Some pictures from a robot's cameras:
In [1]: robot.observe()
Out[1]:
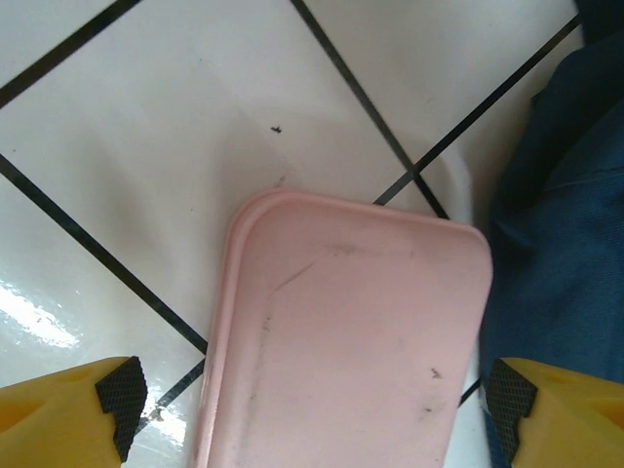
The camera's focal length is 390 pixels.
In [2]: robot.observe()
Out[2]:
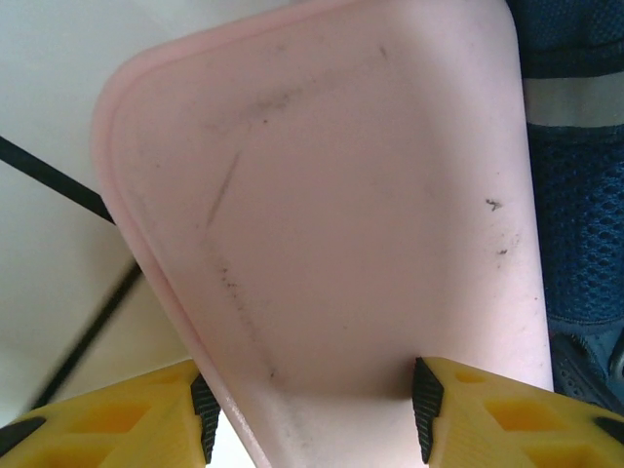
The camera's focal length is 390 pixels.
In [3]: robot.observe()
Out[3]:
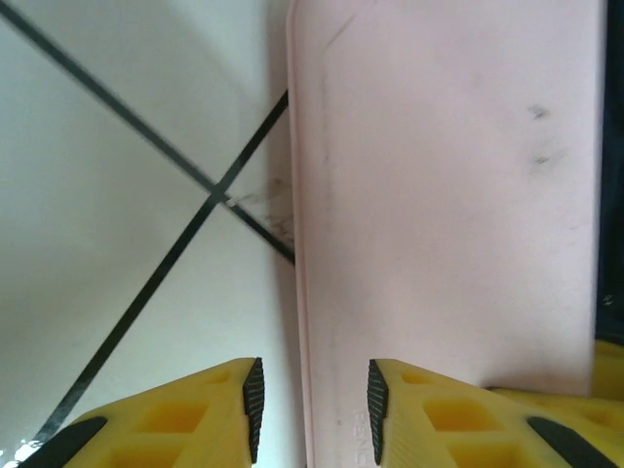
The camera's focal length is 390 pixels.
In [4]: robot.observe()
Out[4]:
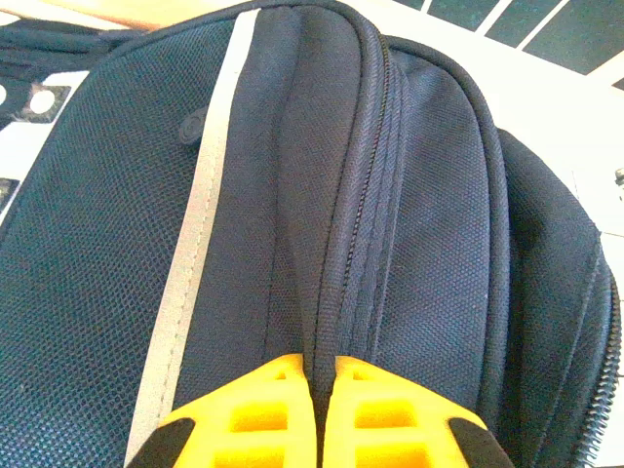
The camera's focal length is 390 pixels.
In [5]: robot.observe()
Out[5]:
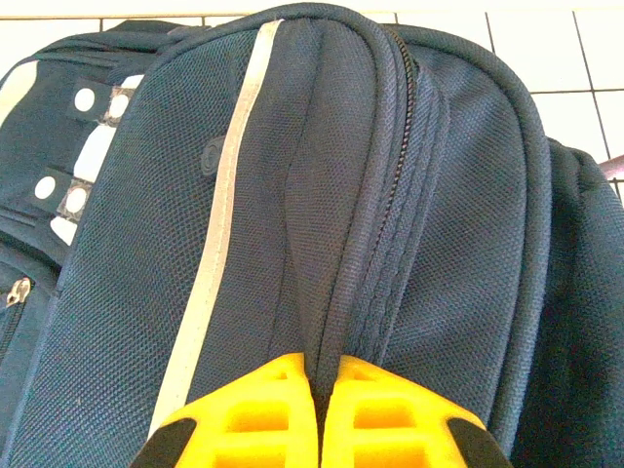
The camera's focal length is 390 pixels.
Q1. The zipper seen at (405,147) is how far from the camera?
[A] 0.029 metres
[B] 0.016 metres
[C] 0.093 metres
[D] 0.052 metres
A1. C

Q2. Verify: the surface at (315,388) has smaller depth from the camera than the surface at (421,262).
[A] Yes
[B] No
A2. A

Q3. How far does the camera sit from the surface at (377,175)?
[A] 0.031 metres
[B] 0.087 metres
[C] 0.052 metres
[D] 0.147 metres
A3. B

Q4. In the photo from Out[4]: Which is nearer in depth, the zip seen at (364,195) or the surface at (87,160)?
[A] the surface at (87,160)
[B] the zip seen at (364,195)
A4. B

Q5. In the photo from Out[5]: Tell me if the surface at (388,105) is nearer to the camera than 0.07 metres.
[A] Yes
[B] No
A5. B

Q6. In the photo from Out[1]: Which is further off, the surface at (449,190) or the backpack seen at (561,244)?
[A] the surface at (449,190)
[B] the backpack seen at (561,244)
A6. A

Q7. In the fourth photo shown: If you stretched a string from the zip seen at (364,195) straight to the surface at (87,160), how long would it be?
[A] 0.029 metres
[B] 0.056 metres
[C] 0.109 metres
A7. C

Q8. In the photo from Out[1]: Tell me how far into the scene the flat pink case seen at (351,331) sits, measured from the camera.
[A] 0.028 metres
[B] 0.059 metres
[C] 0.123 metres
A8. C

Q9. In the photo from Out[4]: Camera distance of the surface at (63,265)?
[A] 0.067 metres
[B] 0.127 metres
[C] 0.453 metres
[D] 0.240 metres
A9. B

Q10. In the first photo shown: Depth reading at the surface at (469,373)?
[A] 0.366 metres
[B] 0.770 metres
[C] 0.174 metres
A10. C

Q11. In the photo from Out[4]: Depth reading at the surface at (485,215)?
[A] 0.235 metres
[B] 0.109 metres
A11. B

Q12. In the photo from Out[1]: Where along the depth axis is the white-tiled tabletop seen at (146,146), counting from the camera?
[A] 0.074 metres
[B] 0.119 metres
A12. B

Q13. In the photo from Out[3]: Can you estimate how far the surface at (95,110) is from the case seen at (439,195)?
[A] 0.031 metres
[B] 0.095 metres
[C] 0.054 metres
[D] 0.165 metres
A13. B

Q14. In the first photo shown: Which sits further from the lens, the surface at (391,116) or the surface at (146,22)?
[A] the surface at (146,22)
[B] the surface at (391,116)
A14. B

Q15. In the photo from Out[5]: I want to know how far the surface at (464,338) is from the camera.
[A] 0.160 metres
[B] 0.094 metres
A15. B

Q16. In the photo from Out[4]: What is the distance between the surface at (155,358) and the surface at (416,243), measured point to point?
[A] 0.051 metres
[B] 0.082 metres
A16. B

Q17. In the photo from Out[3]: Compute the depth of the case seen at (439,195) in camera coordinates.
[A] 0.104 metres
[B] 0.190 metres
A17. A

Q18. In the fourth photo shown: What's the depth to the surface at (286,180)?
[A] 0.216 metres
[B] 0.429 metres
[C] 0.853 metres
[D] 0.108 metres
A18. D

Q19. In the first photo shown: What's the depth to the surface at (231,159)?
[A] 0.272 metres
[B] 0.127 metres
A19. B

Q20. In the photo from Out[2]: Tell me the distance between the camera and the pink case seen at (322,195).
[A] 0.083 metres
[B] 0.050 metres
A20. A

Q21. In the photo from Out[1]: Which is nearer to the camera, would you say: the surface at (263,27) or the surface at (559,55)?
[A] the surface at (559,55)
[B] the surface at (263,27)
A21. B

